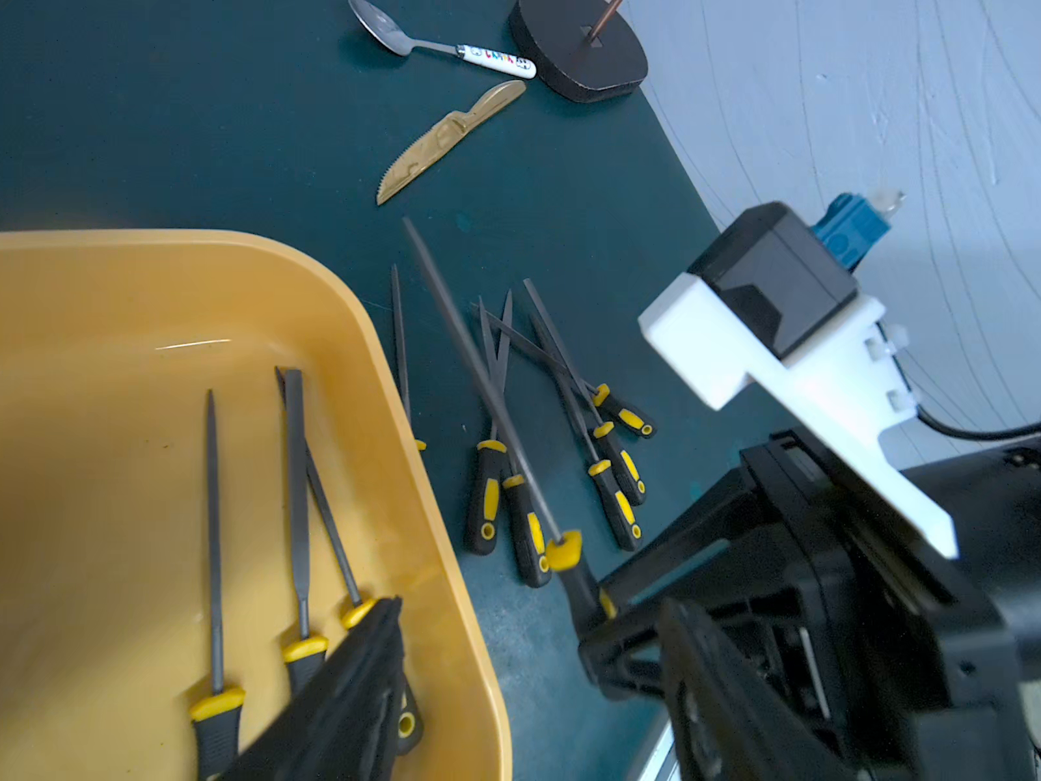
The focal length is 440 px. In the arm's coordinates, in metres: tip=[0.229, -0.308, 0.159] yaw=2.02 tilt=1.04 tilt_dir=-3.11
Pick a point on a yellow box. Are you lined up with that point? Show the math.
Yellow box: pixel (82, 332)
Spot straight below the gripper: (363, 614)
Error right in the picture ≈ -0.125 m
Error up in the picture ≈ 0.095 m
Picture right, in the arm's axes = (cos(yaw), sin(yaw)) = (cos(2.02), sin(2.02)) = (-0.434, 0.901)
Picture up, in the arm's axes = (-sin(yaw), cos(yaw)) = (-0.901, -0.434)
Move = error right * picture right + error up * picture up = -0.125 * (-0.434, 0.901) + 0.095 * (-0.901, -0.434) = (-0.031, -0.154) m
New position = tip + move = (0.229, -0.308) + (-0.031, -0.154) = (0.198, -0.462) m
Length of the move = sqrt((-0.031)^2 + (-0.154)^2) = 0.157 m
Lined up (within 0.02 m)? 0.157 >= 0.02, so no
